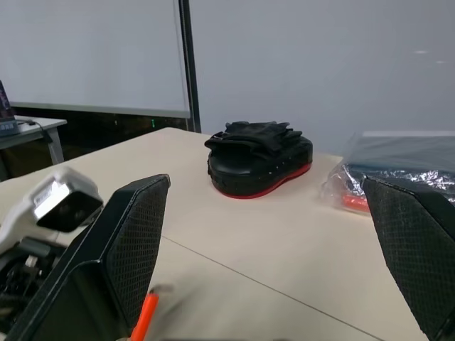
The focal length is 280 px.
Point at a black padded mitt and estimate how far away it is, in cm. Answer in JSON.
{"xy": [259, 158], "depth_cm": 45.3}
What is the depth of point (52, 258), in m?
0.18
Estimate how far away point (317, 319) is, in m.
0.24
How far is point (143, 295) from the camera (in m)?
0.07
